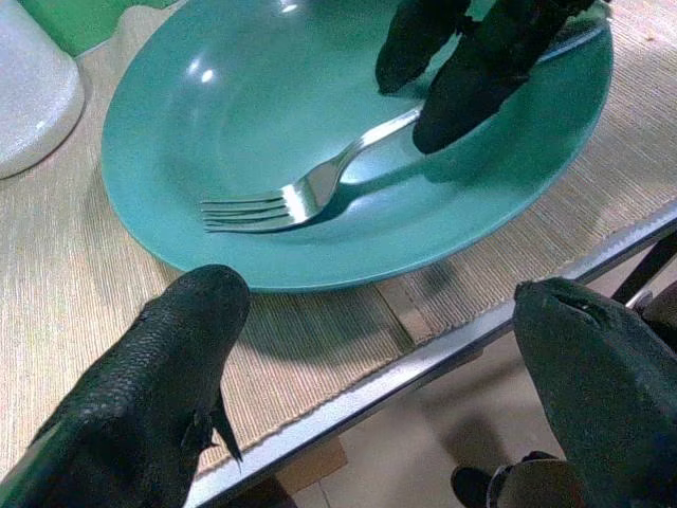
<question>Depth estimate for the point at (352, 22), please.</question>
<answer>0.229 m</answer>
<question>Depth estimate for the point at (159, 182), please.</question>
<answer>0.195 m</answer>
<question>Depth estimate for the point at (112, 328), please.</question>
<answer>0.190 m</answer>
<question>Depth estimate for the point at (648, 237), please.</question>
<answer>0.150 m</answer>
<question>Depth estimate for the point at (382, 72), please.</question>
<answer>0.187 m</answer>
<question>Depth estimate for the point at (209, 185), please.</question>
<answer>0.202 m</answer>
